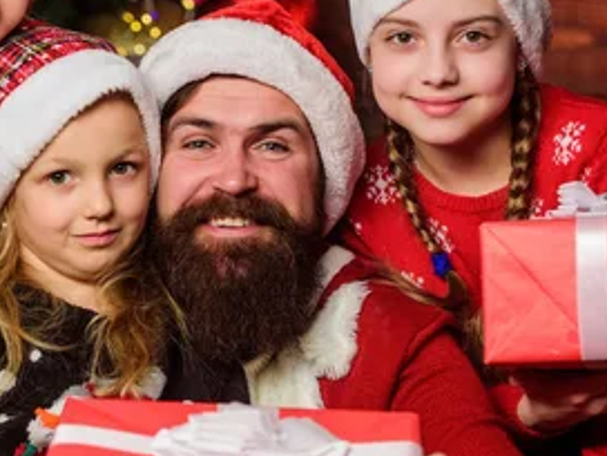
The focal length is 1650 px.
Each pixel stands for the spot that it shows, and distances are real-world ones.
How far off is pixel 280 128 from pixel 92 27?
3.74 ft

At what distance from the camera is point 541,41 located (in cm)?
278

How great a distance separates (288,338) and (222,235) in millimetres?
186

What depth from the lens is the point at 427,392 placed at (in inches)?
93.1

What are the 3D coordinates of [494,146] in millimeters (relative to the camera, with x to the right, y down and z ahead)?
(309, -133, 2710)

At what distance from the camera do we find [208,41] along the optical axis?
2541mm

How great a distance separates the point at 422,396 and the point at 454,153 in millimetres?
506

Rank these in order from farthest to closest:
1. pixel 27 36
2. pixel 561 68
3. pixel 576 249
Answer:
1. pixel 561 68
2. pixel 27 36
3. pixel 576 249

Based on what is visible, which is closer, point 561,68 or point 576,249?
point 576,249

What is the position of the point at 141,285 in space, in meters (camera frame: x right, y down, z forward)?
(-0.24, 0.08, 2.43)

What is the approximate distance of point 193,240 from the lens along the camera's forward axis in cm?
241

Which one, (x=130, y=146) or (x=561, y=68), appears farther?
(x=561, y=68)

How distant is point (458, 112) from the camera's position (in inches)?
103

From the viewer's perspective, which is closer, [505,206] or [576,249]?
[576,249]

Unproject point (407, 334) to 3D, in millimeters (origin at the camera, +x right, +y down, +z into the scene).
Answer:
(149, 153, 2402)

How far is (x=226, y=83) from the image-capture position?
8.32 feet

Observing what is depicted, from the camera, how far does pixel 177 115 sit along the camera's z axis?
2.53 meters

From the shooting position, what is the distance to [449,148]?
2709mm

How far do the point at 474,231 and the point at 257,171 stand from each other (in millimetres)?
392

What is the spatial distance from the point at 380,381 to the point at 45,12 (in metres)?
1.43

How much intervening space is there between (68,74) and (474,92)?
650 mm

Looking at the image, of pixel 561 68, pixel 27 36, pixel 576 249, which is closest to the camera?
pixel 576 249

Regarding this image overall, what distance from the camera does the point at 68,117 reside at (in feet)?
7.74
